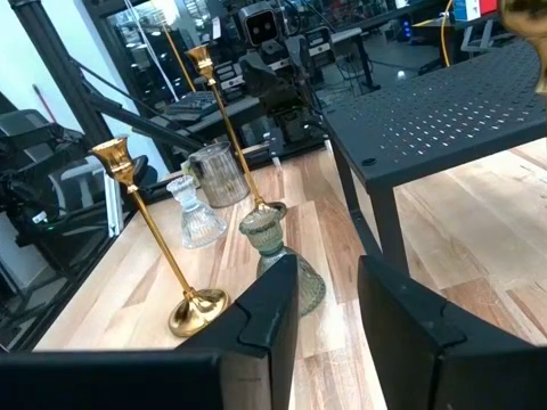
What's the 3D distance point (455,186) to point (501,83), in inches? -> About 6.6 inches.
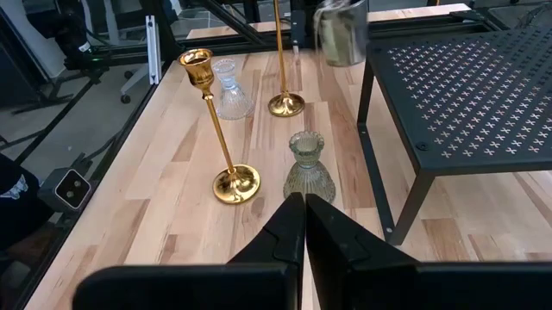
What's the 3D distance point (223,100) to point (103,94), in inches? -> About 86.8 inches.
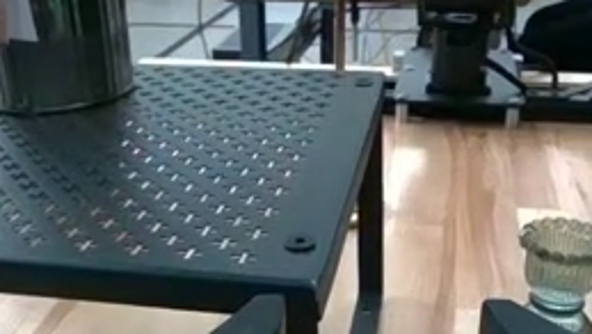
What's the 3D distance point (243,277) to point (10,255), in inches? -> About 3.3 inches.
